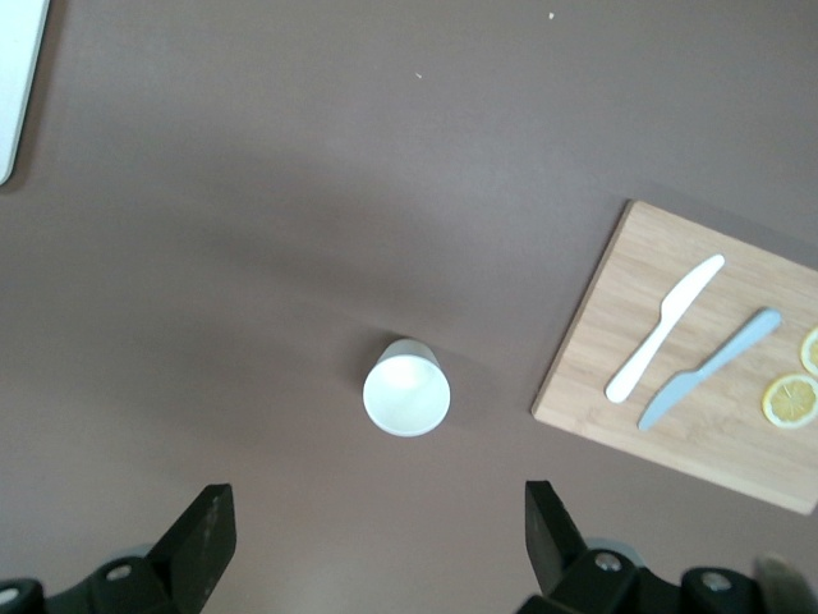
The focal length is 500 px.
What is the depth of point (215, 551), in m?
0.13
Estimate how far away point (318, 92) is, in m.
0.45
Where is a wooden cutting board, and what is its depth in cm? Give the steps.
Location: (717, 438)
Opposite edges: (670, 466), (750, 246)
Size in pixels = sqrt((750 - 670)^2 + (466 - 246)^2) = 234 px
True size: about 24.0 cm
Distance = focal length * true size / size in pixels = 500 * 24.0 / 234 = 51.3 cm
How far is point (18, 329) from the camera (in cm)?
50.8
